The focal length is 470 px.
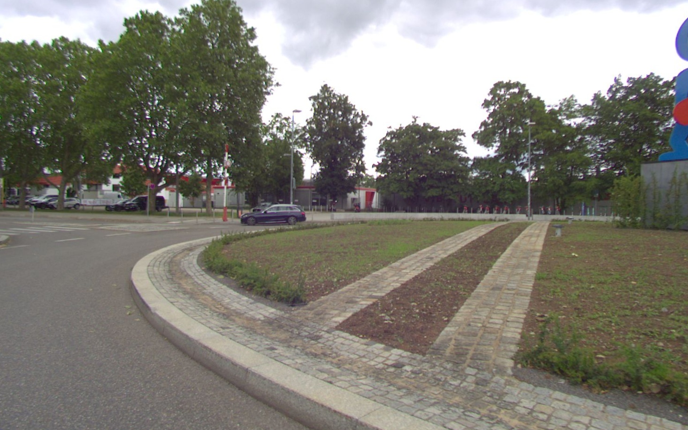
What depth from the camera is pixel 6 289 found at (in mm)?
9044

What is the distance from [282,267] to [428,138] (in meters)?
48.4

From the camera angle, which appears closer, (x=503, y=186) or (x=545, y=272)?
(x=545, y=272)

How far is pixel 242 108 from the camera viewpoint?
4241 centimetres

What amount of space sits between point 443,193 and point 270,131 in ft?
80.3

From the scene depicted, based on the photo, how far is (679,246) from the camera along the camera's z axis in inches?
438

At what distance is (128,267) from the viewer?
39.8 feet

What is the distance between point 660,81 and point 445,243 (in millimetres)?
47192

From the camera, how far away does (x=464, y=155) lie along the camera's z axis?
55.8 metres

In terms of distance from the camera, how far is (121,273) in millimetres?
10942

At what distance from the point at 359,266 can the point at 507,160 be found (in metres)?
48.7

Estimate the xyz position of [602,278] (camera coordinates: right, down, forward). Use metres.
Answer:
(4.07, 0.97, 7.36)

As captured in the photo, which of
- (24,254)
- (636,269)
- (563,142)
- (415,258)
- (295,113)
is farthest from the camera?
(563,142)

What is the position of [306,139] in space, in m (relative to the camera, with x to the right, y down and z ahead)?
(-5.02, -9.99, 62.65)

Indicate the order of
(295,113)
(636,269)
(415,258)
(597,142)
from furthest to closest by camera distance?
1. (597,142)
2. (295,113)
3. (415,258)
4. (636,269)

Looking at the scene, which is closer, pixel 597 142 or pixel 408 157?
pixel 597 142

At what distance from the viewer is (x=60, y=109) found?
2028 inches

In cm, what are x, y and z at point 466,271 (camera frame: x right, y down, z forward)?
(222, 99, 849)

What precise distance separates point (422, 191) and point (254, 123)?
863 inches

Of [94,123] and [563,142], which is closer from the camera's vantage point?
[94,123]

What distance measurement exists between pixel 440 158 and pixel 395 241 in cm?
4173

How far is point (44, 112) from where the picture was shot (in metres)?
51.4

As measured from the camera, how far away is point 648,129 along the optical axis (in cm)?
4757
